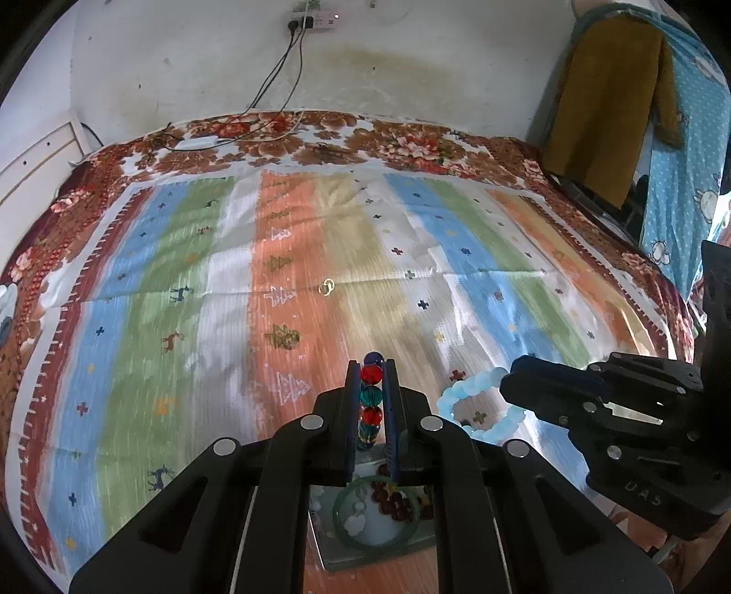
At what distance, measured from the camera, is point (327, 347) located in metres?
0.31

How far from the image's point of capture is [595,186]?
2.457ft

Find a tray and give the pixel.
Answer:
(346,552)

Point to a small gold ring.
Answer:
[327,287]

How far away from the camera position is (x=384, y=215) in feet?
1.74

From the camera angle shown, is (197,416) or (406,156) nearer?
(197,416)

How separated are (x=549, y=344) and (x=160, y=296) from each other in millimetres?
579

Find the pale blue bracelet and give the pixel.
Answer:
(480, 406)

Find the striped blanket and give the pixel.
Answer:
[319,255]

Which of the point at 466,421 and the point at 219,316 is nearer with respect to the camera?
the point at 466,421

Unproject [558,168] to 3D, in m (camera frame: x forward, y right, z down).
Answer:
(0.923, 0.818, -0.583)

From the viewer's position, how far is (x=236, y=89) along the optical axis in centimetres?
67.8

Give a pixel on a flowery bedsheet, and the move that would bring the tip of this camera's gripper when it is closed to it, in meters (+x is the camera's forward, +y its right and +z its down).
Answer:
[402,141], offset (0.714, 0.110, -0.581)

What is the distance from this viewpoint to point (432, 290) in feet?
1.33

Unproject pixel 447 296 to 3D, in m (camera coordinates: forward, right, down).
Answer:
(0.399, 0.113, -0.008)

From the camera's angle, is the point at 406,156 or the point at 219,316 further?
the point at 406,156

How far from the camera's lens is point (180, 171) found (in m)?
0.56

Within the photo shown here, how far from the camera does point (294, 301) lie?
13.86 inches

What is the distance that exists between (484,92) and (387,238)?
995 mm

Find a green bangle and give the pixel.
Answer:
[340,525]

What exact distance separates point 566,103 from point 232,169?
1.29 m

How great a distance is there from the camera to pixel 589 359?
1.187 ft

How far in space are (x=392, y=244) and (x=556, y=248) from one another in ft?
1.56
